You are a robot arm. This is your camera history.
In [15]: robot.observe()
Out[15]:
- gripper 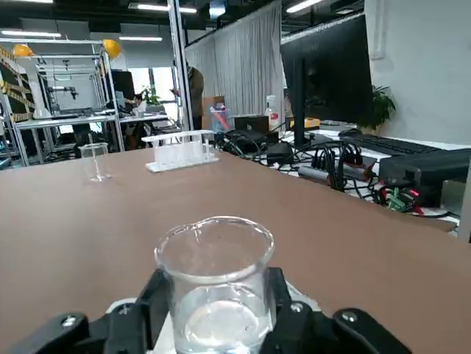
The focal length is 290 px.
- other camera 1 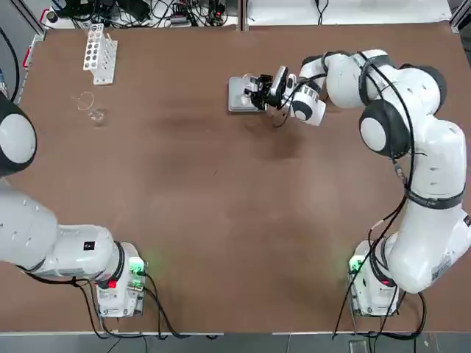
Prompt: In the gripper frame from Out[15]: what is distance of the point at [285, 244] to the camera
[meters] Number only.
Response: 0.402

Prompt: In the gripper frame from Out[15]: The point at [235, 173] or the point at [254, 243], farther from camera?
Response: point at [235, 173]

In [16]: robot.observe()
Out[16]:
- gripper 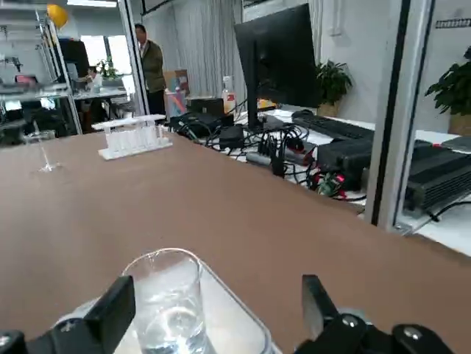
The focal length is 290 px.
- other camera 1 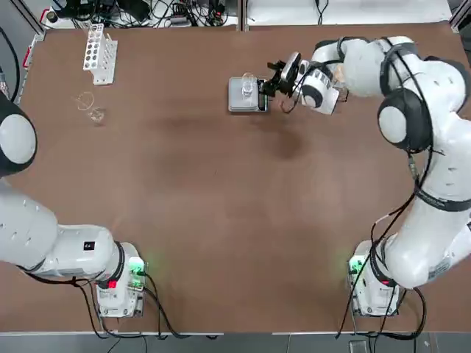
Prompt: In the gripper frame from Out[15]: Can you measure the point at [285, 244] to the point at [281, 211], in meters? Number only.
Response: 0.119

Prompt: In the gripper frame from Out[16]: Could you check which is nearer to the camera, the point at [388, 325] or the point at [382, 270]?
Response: point at [388, 325]

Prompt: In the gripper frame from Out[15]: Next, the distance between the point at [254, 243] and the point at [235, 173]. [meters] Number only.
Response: 0.623

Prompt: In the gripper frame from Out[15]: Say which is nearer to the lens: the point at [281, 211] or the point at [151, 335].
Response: point at [151, 335]

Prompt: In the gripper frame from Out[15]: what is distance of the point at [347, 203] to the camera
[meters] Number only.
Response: 0.528

